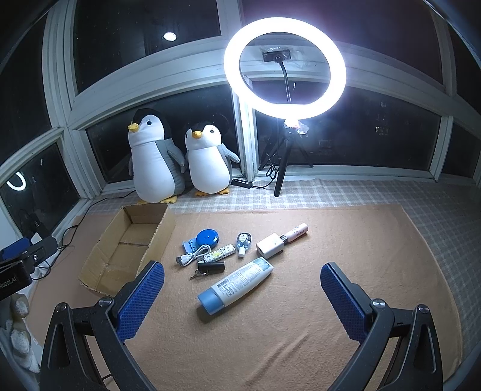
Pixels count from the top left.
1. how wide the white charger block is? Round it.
around 5 cm
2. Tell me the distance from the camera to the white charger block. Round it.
around 36 cm
